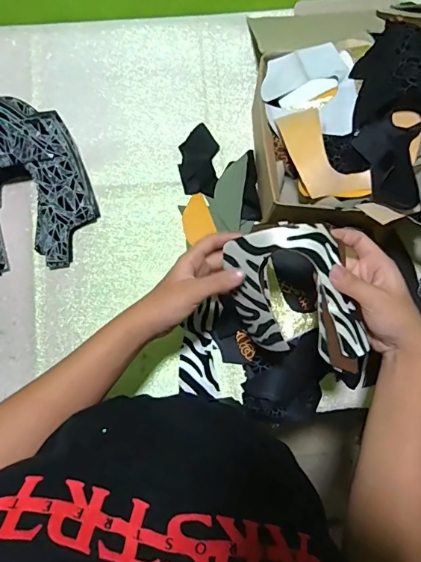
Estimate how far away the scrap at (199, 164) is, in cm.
61.5
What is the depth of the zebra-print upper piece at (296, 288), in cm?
39.9
